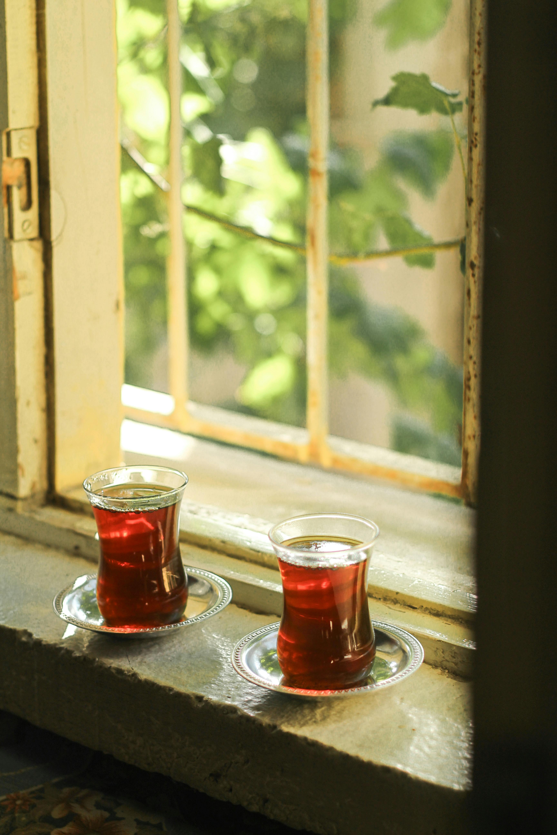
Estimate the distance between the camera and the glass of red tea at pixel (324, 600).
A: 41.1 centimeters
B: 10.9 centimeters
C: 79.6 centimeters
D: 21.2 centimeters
C
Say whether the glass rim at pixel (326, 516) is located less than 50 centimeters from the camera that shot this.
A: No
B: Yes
A
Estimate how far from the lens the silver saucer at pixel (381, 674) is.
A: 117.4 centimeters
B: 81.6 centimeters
B
